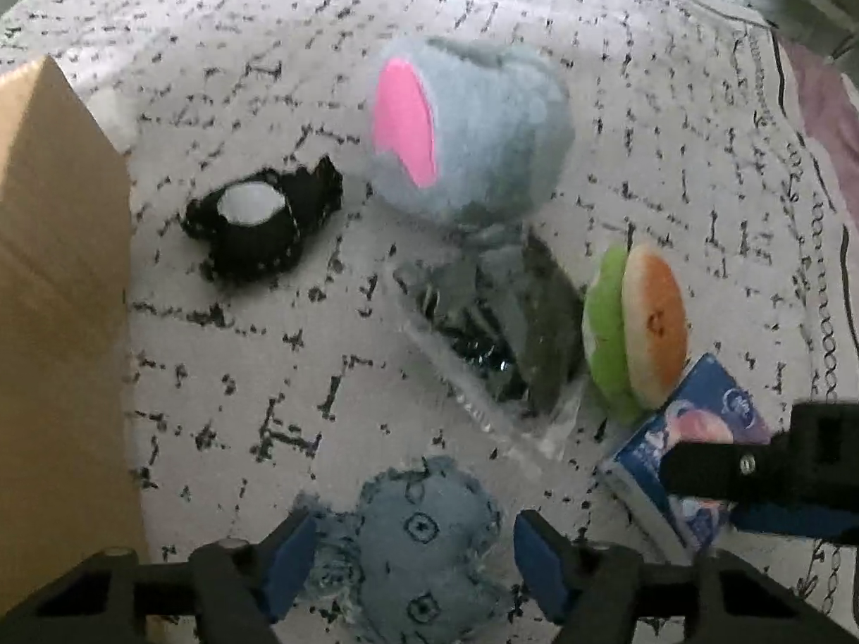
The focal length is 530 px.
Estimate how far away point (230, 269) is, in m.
0.185
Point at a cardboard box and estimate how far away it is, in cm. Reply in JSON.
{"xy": [1, 320], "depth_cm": 9.3}
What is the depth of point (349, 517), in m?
0.153
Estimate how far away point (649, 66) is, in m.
0.290
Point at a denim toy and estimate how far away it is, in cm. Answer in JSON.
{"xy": [423, 553], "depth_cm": 14.4}
